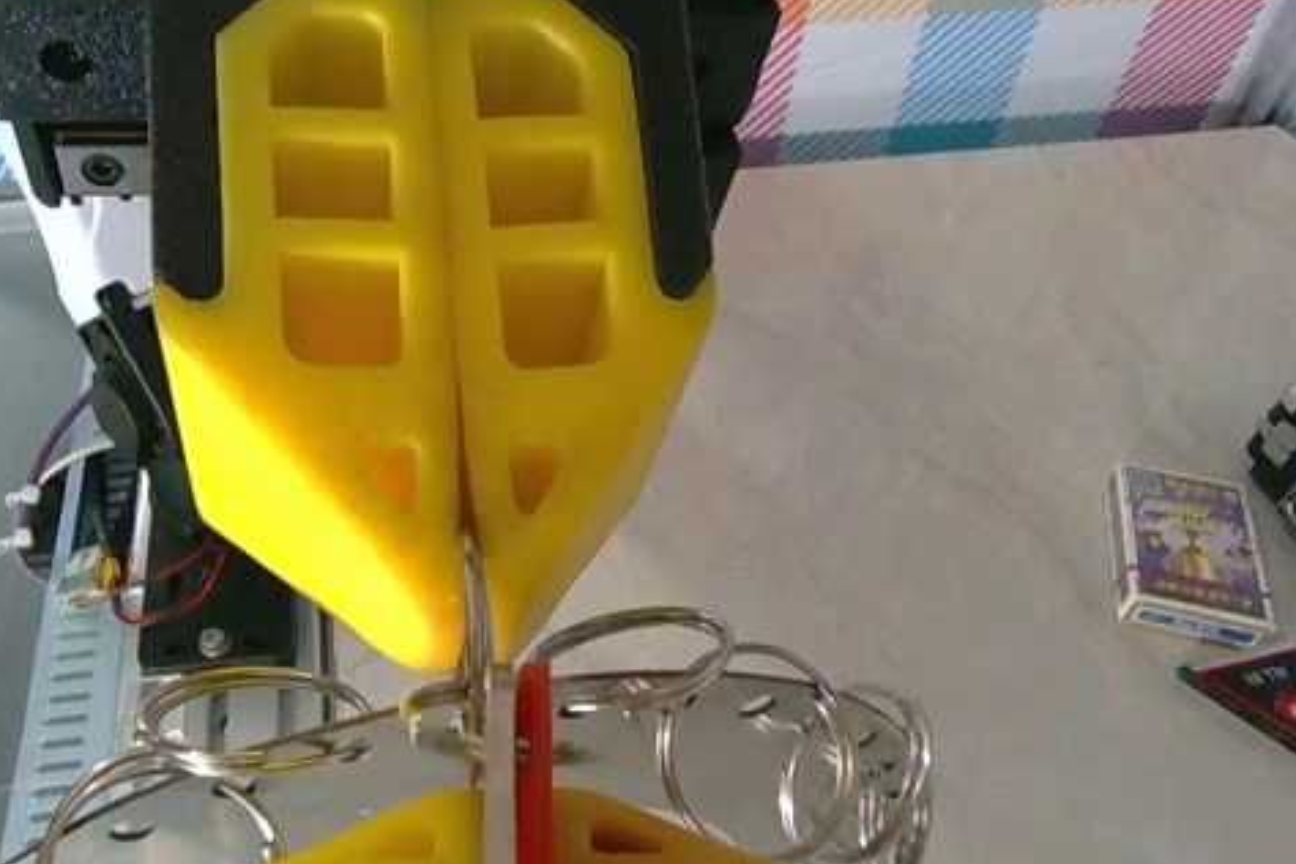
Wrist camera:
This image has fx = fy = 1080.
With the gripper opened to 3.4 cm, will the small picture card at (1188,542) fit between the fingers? No
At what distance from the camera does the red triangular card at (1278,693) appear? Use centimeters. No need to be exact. Approximately 46 cm.
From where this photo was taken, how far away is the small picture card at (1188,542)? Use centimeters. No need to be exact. Depth: 50 cm.
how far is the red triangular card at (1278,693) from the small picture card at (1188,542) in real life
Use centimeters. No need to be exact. About 8 cm apart.
